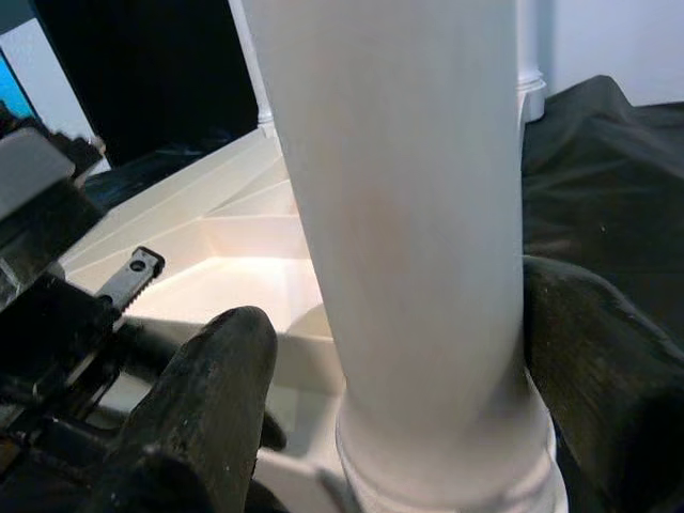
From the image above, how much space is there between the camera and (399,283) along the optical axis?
6.8 centimetres

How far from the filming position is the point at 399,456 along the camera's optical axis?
8.9 cm

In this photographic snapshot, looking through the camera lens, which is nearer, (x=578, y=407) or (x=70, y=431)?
(x=578, y=407)

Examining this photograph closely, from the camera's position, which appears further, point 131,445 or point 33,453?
point 33,453

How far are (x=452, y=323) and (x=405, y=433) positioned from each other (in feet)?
0.095

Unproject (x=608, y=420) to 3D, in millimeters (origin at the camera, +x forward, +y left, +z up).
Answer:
(61, -37, -24)

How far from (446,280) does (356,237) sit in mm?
15

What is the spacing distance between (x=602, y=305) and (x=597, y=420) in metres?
0.018

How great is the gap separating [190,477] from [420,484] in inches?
2.02

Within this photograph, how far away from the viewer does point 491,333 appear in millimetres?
74

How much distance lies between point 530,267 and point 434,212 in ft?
0.115

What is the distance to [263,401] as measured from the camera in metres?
0.084

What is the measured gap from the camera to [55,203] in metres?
0.094

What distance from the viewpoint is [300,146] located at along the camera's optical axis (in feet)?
0.220

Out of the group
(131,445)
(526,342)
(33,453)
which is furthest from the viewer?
(33,453)

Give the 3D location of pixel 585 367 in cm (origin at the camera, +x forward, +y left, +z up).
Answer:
(6.6, -3.7, -1.8)

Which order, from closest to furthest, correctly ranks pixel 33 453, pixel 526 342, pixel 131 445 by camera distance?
pixel 131 445, pixel 526 342, pixel 33 453

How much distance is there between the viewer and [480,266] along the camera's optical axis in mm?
67

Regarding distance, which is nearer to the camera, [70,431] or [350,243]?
[350,243]

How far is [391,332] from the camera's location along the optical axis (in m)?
0.073

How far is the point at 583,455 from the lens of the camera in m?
0.067

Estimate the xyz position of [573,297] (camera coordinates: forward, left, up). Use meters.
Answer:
(0.074, -0.039, -0.008)

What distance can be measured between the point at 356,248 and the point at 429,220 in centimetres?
1.2
